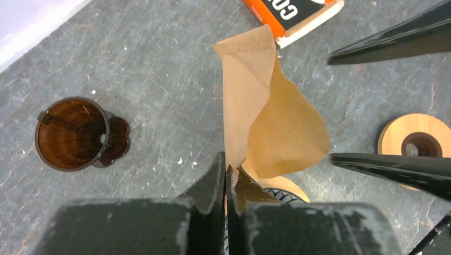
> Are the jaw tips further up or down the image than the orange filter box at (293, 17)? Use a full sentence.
The jaw tips are further down in the image.
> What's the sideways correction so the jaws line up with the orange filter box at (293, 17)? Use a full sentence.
The off-center distance of the orange filter box at (293, 17) from the gripper centerline is 105 mm right.
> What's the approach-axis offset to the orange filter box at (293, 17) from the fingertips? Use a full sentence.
The gripper's remaining advance to be level with the orange filter box at (293, 17) is 279 mm.
